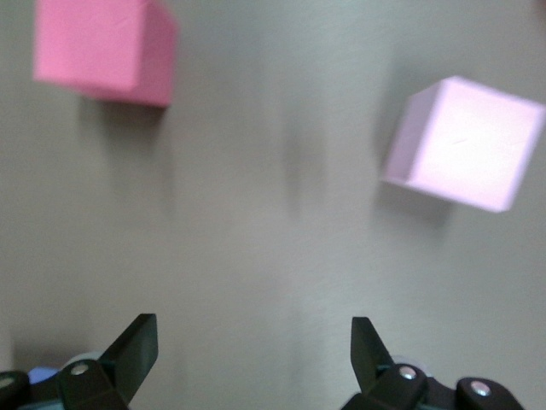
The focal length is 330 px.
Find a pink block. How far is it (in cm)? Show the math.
Location: (467, 138)
Edges: (446, 198), (484, 86)
Size in the image = sqrt((484 - 446)^2 + (198 - 86)^2) = 118 px
Real size: about 6.7 cm
Depth = focal length * real size / size in the image = 330 * 6.7 / 118 = 18.7 cm
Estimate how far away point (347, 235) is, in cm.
25.9
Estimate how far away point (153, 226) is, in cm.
26.3
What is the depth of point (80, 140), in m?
0.256
